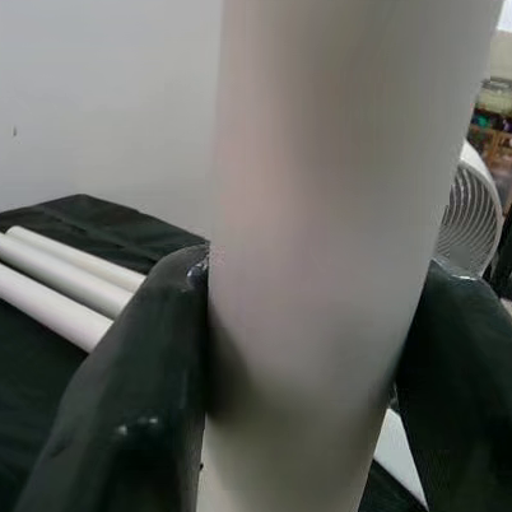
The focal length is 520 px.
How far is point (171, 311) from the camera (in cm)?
6.8
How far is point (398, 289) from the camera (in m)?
0.066
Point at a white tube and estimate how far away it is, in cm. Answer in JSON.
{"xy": [65, 317], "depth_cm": 50.0}
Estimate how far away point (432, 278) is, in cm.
7.5
